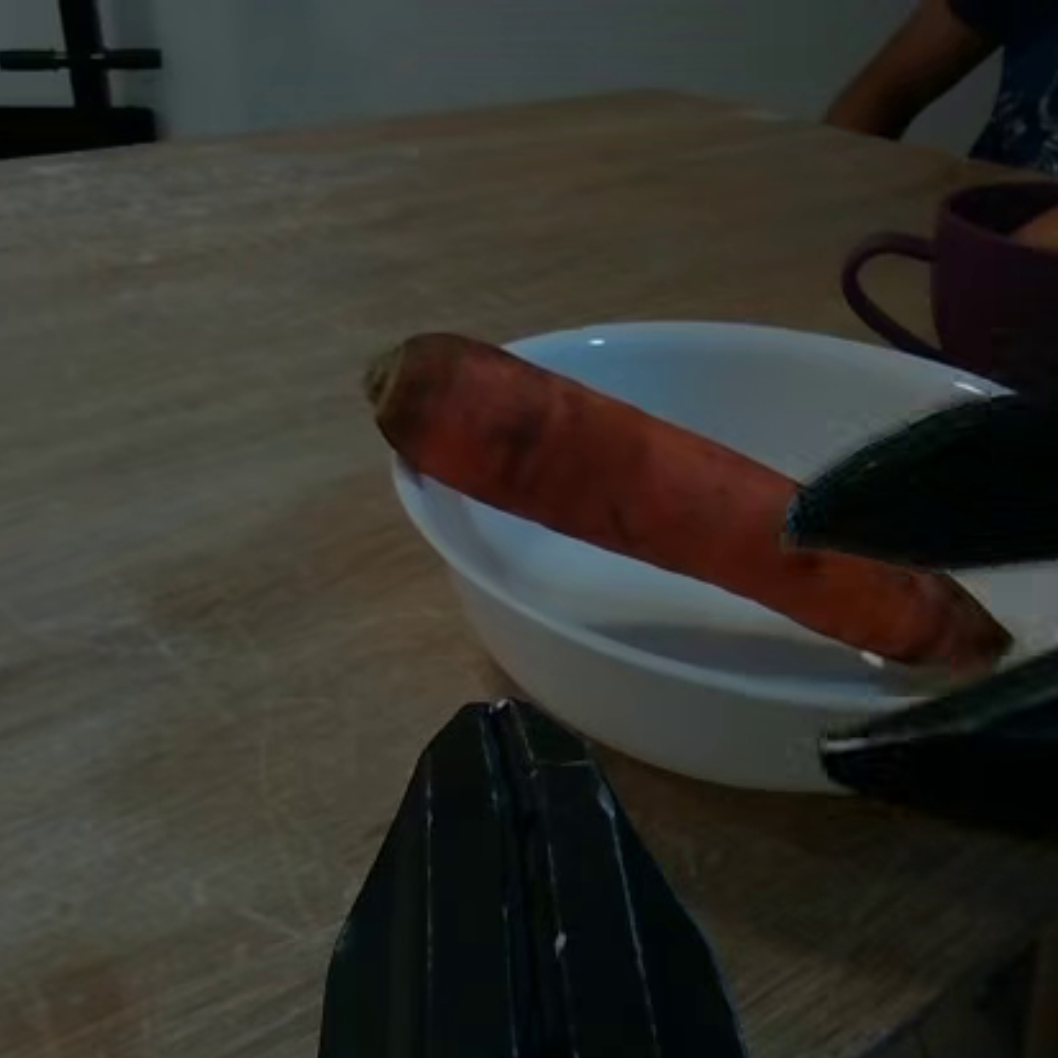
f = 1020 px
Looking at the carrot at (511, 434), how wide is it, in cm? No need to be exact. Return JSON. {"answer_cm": 3}
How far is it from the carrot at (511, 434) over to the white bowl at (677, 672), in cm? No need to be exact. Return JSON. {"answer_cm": 6}
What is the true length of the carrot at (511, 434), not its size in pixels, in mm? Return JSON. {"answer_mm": 145}
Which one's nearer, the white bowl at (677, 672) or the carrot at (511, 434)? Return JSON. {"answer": "white bowl"}
